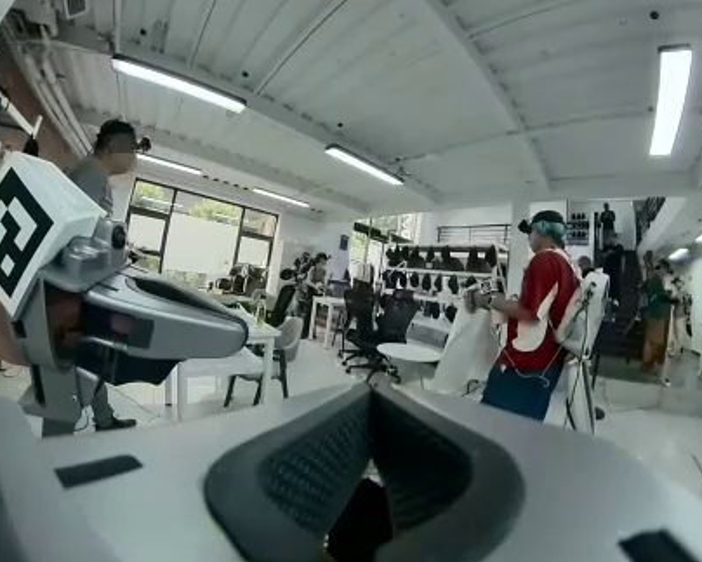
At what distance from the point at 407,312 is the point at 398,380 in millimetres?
823

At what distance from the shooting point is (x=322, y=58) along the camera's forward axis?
169.2cm

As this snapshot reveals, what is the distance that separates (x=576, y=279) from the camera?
1012 millimetres

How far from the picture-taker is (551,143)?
6.794 ft

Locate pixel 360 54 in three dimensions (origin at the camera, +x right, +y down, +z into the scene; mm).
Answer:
(41, -1745, 1599)

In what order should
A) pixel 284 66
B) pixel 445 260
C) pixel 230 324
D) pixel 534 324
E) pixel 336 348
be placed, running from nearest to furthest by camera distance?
pixel 230 324 < pixel 534 324 < pixel 284 66 < pixel 445 260 < pixel 336 348

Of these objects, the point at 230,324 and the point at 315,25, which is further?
the point at 315,25

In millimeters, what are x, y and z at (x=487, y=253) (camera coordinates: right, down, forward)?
(1769, -343, 3099)

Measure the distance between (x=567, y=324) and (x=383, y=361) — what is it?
2.52m

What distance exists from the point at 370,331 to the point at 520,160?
2848mm

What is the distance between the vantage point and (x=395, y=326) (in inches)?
121.67

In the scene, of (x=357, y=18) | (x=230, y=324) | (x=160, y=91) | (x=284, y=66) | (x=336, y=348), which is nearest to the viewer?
(x=230, y=324)

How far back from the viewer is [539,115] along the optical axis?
68.75 inches

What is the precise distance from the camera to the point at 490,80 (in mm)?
1433

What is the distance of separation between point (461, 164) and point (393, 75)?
1749mm

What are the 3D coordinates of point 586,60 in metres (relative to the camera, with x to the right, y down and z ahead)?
(1.594, -1.489, 0.986)

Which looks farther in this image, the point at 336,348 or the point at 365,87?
the point at 336,348

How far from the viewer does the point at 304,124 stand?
2.58m

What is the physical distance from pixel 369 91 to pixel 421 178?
6.559 ft

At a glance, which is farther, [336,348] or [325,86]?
[336,348]

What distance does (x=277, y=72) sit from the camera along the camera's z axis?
6.225ft

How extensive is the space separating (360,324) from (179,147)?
12.310 feet

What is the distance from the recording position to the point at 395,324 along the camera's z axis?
309.8 centimetres
